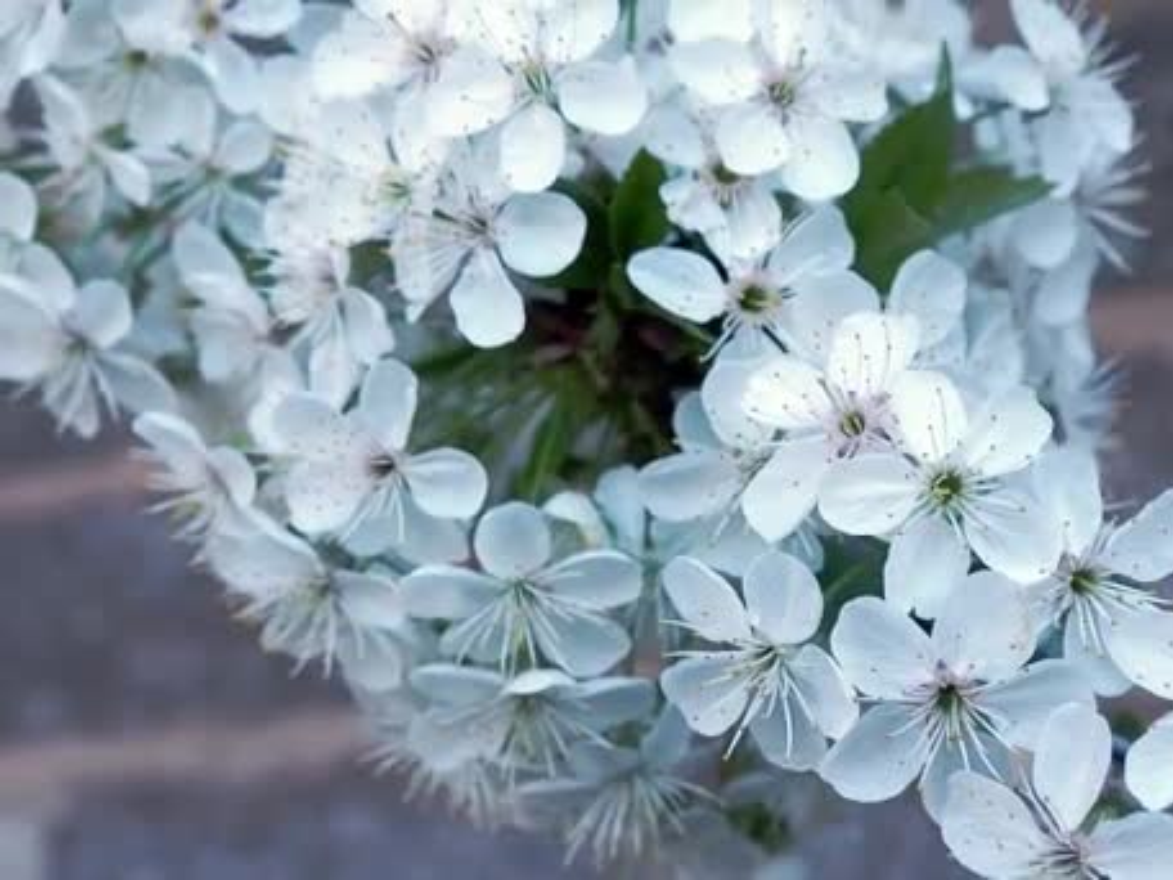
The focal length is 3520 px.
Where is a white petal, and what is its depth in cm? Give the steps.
Pixel: (1073, 762)
Edges: (1066, 827), (1079, 703)
Apparent size = sqrt((1079 - 1066)^2 + (827 - 703)^2) = 125 px
Real size ≈ 1.3 cm
Distance from the camera = focal length * real size / apparent size = 3520 * 1.3 / 125 = 36.6 cm
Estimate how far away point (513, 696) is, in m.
0.431
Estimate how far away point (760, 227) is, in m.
0.419
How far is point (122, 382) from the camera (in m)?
0.466
